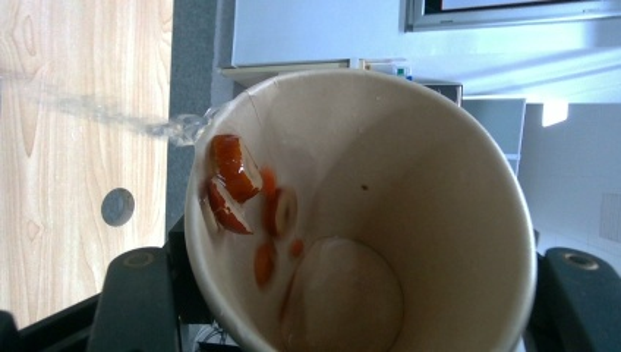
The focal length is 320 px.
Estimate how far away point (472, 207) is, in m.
0.085
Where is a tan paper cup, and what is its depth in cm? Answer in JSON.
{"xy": [407, 279], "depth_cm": 12.8}
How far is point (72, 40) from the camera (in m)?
0.340
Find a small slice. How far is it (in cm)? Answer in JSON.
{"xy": [229, 165], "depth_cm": 8.0}
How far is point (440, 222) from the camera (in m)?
0.096
